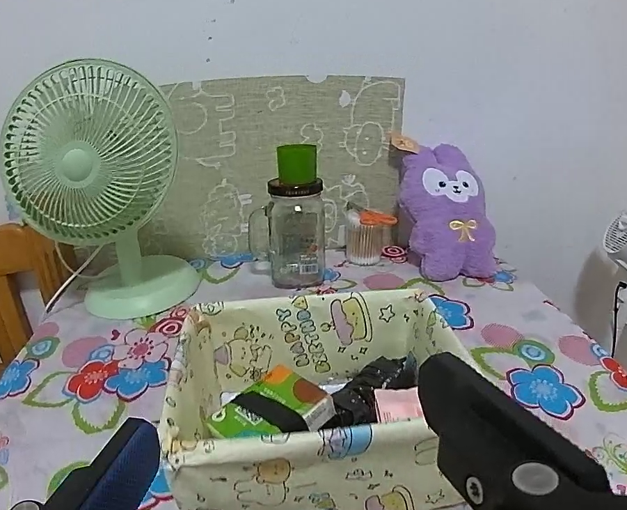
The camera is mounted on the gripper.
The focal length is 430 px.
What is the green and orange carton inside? The yellow cartoon-print bin
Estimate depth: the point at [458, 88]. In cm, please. 65.0 cm
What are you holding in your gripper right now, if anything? Nothing
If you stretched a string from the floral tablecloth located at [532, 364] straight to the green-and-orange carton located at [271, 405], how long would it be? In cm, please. 29.3 cm
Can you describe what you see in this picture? A table with a floral cover holds a cartoon-print fabric bin of small items, with a pale green fan, a clear jar, a container of cotton swabs and a purple plush toy behind it, and gripper jaws in the foreground.
